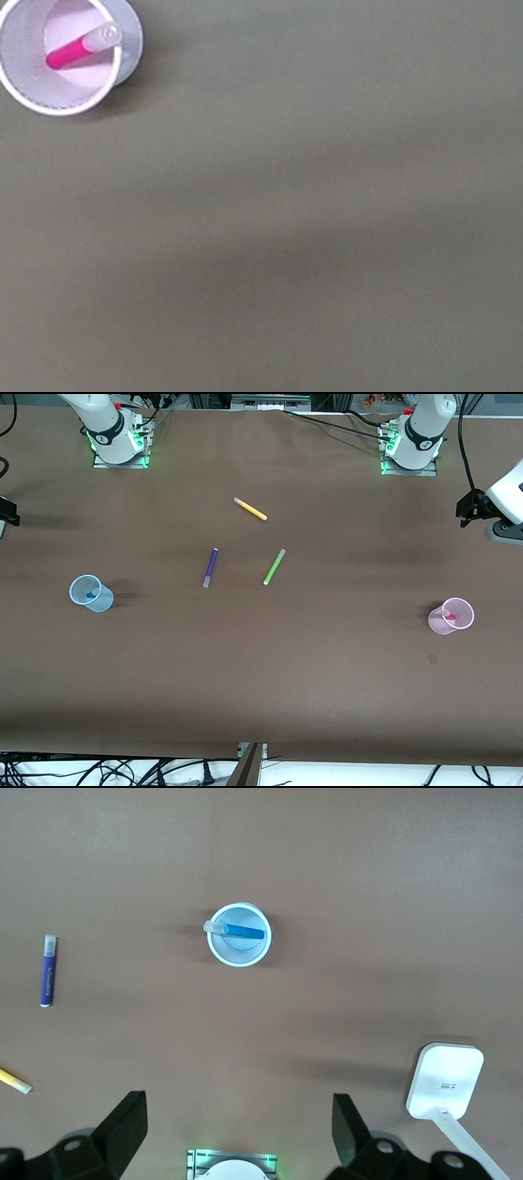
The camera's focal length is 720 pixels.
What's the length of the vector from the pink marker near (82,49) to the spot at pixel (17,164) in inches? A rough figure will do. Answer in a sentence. The distance from the pink marker near (82,49) to the spot at pixel (17,164) is 5 inches.
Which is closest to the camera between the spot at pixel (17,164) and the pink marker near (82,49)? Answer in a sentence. Weighing the spot at pixel (17,164) against the pink marker near (82,49) for camera distance, the nearer is the pink marker near (82,49).
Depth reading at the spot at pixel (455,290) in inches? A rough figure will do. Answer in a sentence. Looking through the camera, the spot at pixel (455,290) is about 24 inches away.
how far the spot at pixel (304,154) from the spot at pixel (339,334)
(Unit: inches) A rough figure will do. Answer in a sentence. Taking depth into account, the spot at pixel (304,154) and the spot at pixel (339,334) are 6 inches apart.
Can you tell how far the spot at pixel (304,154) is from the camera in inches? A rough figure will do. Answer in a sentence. The camera sees the spot at pixel (304,154) at a depth of 23 inches.
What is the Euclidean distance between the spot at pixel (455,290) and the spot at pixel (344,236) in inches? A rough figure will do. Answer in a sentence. The 3D distance between the spot at pixel (455,290) and the spot at pixel (344,236) comes to 4 inches.
